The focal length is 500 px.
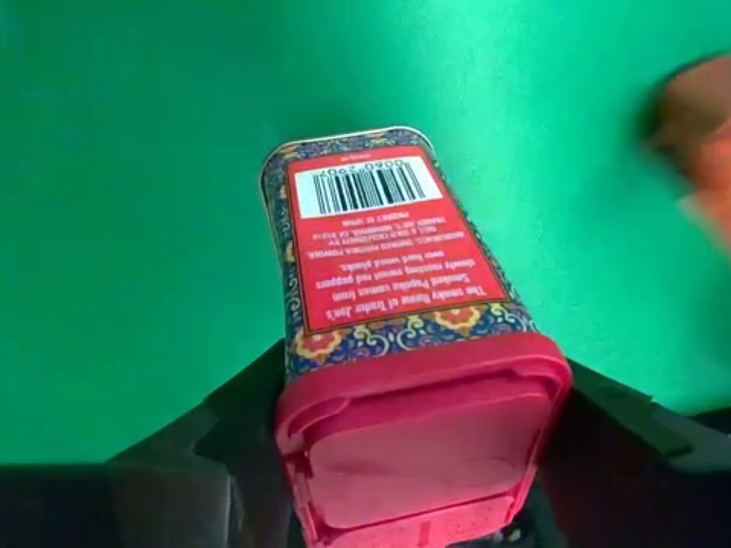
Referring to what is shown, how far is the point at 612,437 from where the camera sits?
0.069m

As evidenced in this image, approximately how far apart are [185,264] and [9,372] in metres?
0.106

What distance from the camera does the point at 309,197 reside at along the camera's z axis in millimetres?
90

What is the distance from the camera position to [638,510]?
0.064 meters

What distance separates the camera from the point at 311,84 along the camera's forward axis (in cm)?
16.8

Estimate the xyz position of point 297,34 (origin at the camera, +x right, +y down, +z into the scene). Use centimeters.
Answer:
(-2.2, -7.7, 15.9)

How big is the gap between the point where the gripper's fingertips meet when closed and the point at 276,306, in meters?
0.124

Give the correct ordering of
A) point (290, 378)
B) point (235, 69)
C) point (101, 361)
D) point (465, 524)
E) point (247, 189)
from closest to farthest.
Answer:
point (290, 378) < point (465, 524) < point (235, 69) < point (247, 189) < point (101, 361)

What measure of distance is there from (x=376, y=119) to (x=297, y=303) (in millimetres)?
121

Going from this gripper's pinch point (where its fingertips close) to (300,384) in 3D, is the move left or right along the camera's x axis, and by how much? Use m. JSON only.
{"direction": "left", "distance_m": 0.020}

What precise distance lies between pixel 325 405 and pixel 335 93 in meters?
0.133

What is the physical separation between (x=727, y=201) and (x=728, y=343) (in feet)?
0.533

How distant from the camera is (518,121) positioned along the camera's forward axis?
0.184 m

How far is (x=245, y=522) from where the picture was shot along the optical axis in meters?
0.070

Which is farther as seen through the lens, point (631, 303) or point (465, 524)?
point (631, 303)

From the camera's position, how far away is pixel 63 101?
0.163 metres

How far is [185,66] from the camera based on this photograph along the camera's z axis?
16.1cm

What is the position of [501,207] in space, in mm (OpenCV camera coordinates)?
(56, -27, 205)

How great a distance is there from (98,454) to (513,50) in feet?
0.925

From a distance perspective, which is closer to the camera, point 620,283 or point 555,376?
point 555,376

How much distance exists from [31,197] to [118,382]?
10.1 cm

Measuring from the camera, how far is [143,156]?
176mm

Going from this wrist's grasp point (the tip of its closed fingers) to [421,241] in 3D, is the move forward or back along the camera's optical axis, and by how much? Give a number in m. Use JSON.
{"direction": "back", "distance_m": 0.028}

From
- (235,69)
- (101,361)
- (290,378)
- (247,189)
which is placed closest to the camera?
(290,378)

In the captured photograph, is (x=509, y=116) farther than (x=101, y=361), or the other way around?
(x=101, y=361)

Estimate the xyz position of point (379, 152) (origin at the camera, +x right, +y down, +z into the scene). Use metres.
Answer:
(0.003, -0.024, 0.100)

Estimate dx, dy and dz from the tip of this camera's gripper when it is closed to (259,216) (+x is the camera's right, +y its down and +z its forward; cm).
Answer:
(-5.3, -4.2, 8.6)
